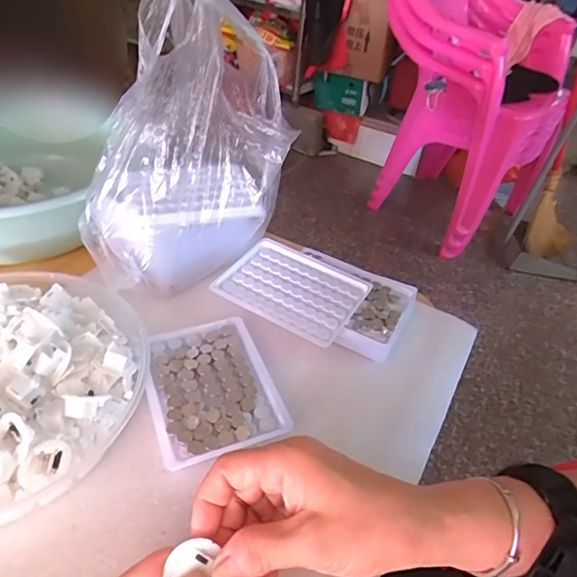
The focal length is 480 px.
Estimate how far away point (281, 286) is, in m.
0.464
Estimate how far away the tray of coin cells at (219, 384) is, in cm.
39.6
